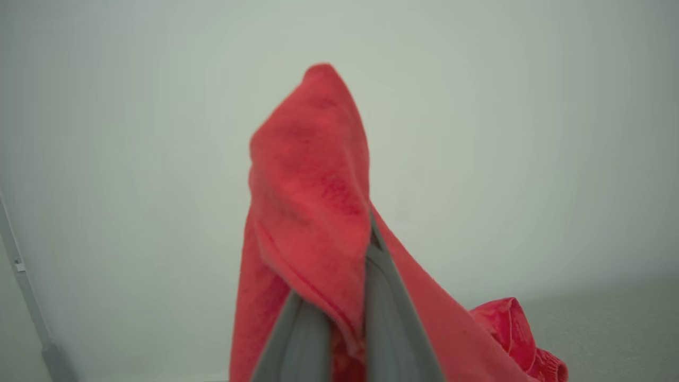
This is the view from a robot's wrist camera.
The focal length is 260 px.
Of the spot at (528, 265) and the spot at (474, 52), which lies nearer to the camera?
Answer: the spot at (474, 52)
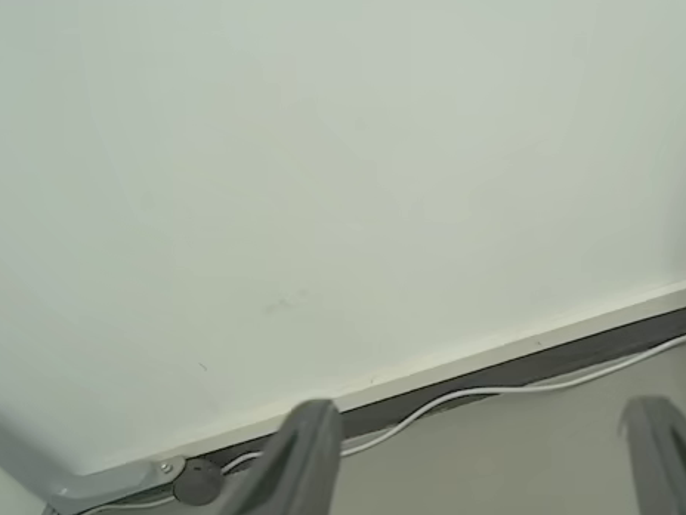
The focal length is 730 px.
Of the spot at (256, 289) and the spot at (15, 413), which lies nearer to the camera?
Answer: the spot at (256, 289)
